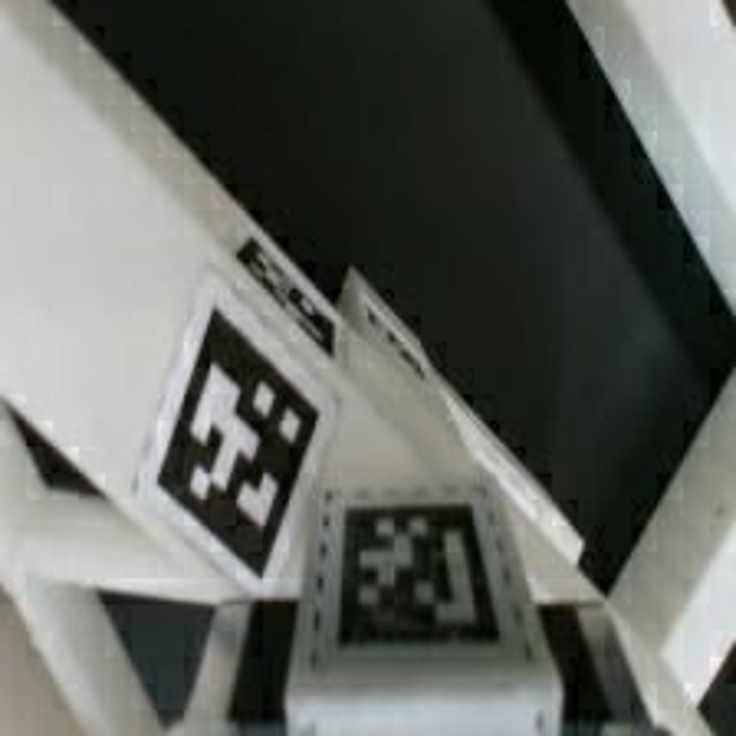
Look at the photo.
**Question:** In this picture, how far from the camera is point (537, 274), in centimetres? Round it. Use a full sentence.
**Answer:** The camera sees point (537, 274) at a depth of 19 centimetres.

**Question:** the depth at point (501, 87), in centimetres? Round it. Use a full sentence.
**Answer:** The distance between the lens and point (501, 87) is 18 centimetres.

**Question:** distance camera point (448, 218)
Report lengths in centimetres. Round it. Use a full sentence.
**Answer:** Point (448, 218) lies at roughly 18 centimetres from the camera.

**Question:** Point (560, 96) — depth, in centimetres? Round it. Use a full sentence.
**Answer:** The camera sees point (560, 96) at a depth of 18 centimetres.

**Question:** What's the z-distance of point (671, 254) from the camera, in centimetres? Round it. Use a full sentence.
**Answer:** In this image, the depth of point (671, 254) is roughly 19 centimetres.

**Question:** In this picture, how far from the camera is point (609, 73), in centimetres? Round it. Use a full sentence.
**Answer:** Point (609, 73) lies at roughly 18 centimetres from the camera.

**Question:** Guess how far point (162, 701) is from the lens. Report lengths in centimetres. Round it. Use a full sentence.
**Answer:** Looking through the camera, point (162, 701) is about 20 centimetres away.

